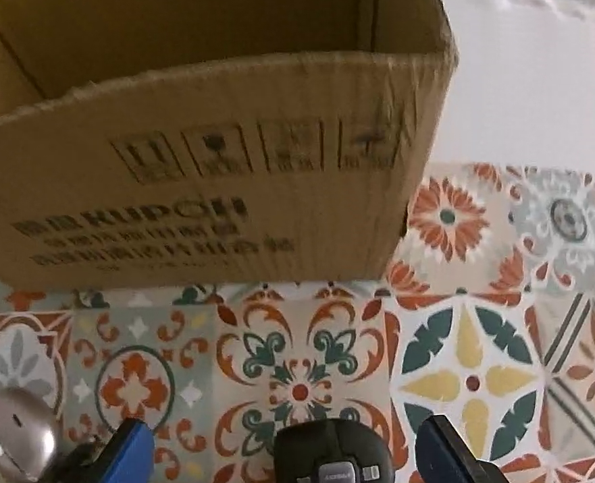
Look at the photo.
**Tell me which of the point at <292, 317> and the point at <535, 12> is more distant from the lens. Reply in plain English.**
Of the pair the point at <292, 317> and the point at <535, 12>, the one farther out is the point at <535, 12>.

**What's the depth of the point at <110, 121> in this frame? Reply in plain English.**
Looking through the camera, the point at <110, 121> is about 10.3 cm away.

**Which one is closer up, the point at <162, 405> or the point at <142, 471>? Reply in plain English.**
When the point at <162, 405> and the point at <142, 471> are compared by distance to the camera, the closer is the point at <142, 471>.

